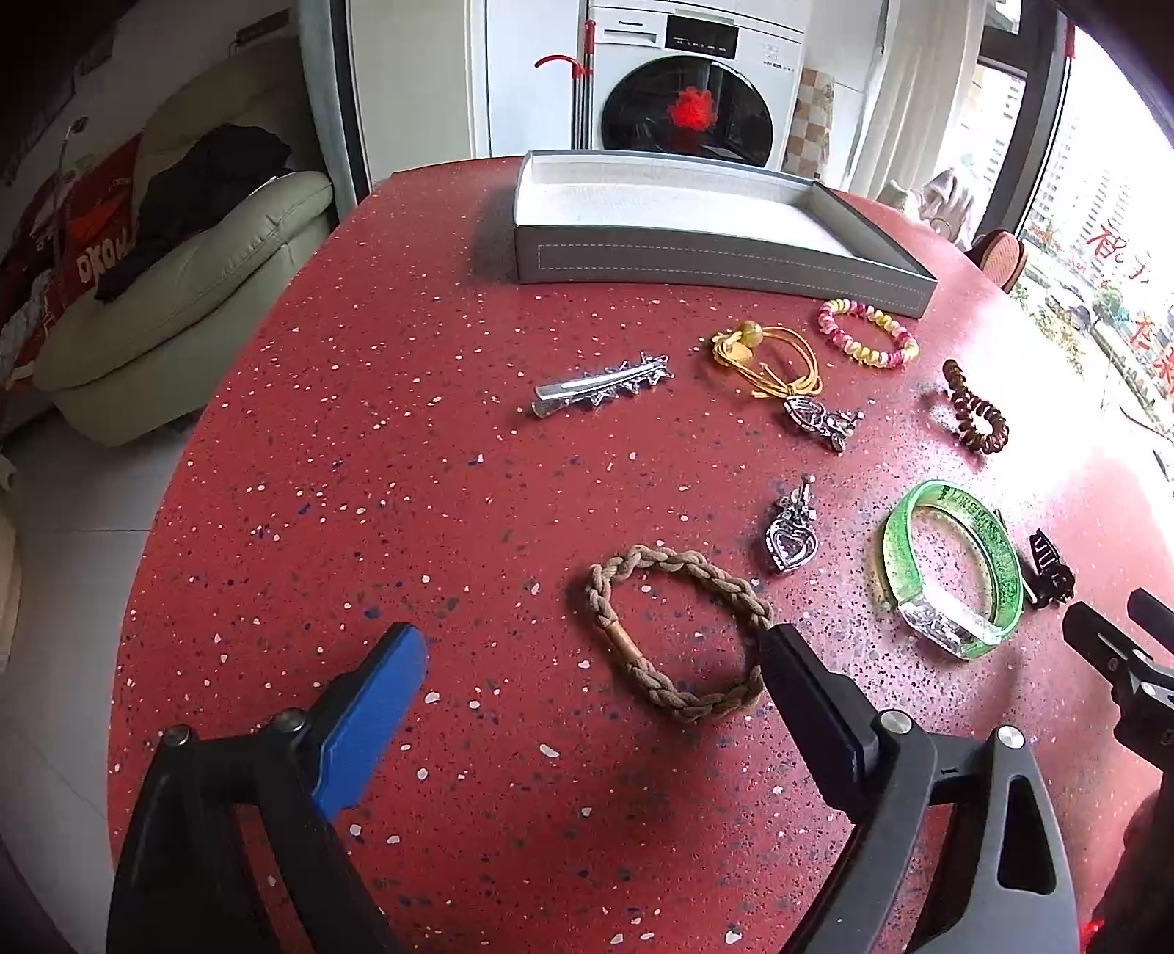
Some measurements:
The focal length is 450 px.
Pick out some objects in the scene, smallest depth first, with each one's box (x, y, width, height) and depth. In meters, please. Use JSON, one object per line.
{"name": "brown braided bracelet", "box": [587, 545, 186, 179], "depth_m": 0.111}
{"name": "green bracelet", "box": [883, 480, 141, 180], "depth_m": 0.119}
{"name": "silver heart pendant", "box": [765, 475, 53, 98], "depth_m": 0.143}
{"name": "silver hair clip", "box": [531, 352, 141, 66], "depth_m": 0.165}
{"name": "silver hair clip", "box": [783, 396, 82, 58], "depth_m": 0.176}
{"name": "pink yellow beaded bracelet", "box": [818, 299, 101, 69], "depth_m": 0.206}
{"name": "gray rectangular box", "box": [514, 151, 423, 167], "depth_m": 0.290}

